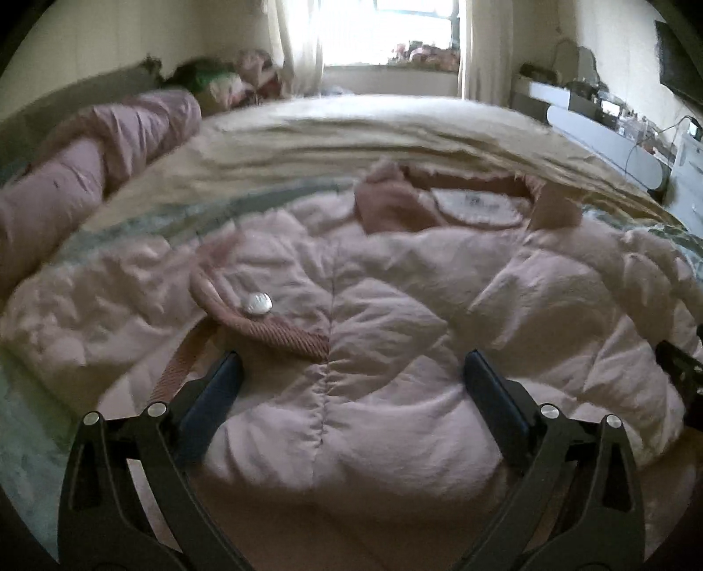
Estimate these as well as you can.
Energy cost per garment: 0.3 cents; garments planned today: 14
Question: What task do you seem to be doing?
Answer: Handling or folding a garment

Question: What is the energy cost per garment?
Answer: The energy cost is 0.3 cents per garment.

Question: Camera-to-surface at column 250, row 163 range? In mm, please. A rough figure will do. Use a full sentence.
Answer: The surface at column 250, row 163 appears at a camera distance of 422 mm.

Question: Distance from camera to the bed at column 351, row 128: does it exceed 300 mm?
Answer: Yes.

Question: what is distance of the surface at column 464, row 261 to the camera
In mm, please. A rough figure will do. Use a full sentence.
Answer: From the lens, the surface at column 464, row 261 is about 132 mm away.

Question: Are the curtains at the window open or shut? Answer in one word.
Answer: Open

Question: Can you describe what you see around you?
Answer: A pale pink quilted garment with ribbed trim lies on a bed in front of my two gripper jaws. A rolled mauve item lies to the left, and there is a bright window with pale curtains at the back. On the right are white furniture with assorted items on it and a dark screen on the wall.

